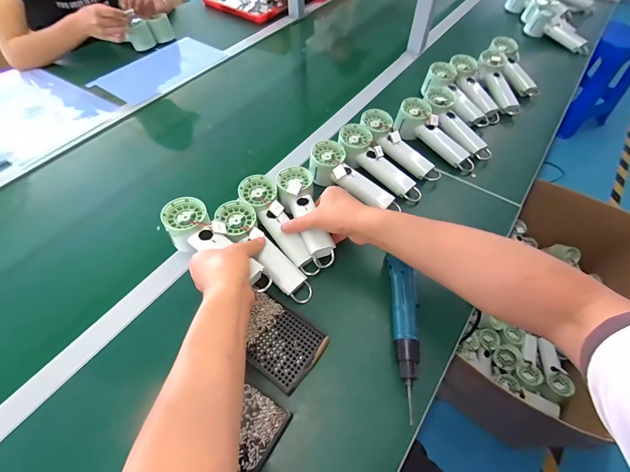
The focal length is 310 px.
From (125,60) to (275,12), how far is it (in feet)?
1.674

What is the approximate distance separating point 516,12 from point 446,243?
1.192 metres

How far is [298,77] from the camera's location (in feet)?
4.101

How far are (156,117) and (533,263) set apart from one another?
54.09 inches

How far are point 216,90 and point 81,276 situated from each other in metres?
0.868

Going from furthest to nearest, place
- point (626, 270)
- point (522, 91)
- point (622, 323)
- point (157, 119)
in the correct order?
point (157, 119) > point (626, 270) > point (522, 91) > point (622, 323)

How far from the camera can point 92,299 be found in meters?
1.061

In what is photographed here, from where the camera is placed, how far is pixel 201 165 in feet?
4.574

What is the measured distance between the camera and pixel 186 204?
470 millimetres

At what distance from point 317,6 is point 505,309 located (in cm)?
122.5

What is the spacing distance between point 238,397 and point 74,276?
1.048 m

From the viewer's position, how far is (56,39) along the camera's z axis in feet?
2.830

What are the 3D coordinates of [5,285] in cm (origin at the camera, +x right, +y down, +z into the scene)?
(-87.5, 13.9, 86.7)

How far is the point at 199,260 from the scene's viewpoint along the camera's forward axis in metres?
0.401

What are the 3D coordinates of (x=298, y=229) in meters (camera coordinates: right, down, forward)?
(-0.026, -0.009, 0.465)

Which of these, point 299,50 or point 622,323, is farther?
point 299,50

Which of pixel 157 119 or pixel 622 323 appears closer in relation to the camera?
pixel 622 323

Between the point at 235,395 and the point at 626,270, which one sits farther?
the point at 626,270

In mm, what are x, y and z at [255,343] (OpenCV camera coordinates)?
(-80, 145, 416)

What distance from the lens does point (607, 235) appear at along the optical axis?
0.974 m

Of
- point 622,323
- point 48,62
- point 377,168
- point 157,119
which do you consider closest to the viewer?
point 622,323

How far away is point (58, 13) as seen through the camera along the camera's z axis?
3.062ft

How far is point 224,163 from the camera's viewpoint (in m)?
1.430
